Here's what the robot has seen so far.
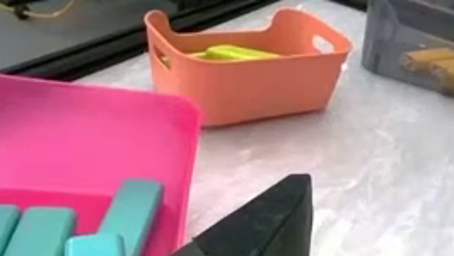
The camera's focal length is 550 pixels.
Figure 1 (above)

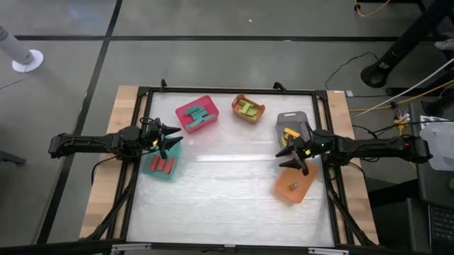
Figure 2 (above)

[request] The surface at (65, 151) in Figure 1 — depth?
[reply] 33.6 cm.
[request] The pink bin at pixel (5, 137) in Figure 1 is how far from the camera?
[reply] 33.2 cm.
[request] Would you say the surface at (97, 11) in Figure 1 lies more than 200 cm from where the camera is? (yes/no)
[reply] Yes.
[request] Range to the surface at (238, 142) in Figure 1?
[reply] 40.8 cm.
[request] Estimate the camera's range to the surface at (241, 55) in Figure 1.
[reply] 46.6 cm.
